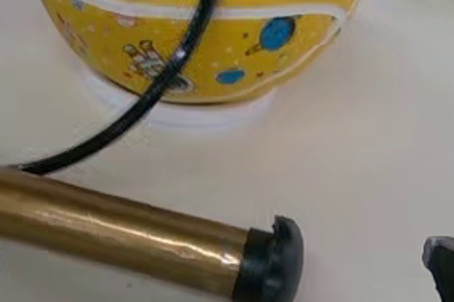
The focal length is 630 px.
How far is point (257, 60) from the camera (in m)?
0.303
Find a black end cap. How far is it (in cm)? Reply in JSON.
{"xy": [273, 256], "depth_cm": 25.0}
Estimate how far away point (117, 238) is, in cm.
26.0
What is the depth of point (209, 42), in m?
0.289
